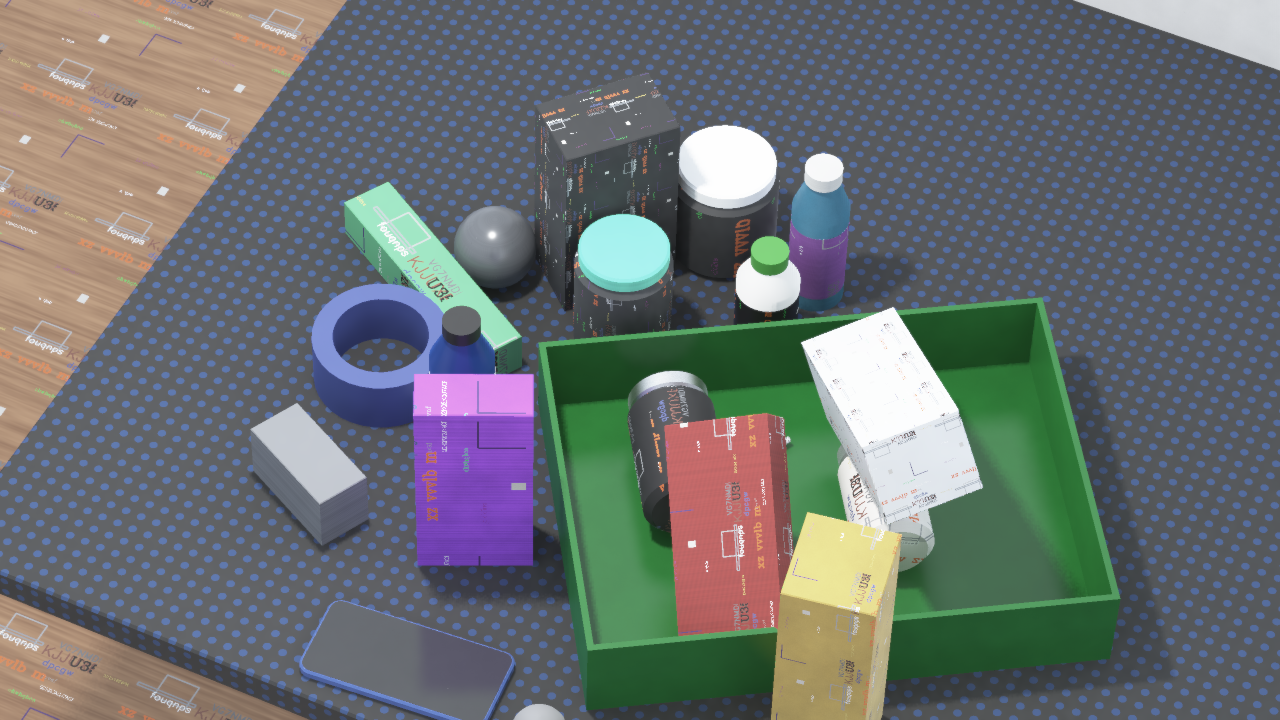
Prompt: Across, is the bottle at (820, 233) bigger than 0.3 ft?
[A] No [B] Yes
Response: [A] No

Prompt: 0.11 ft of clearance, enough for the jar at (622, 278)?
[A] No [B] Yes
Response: [A] No

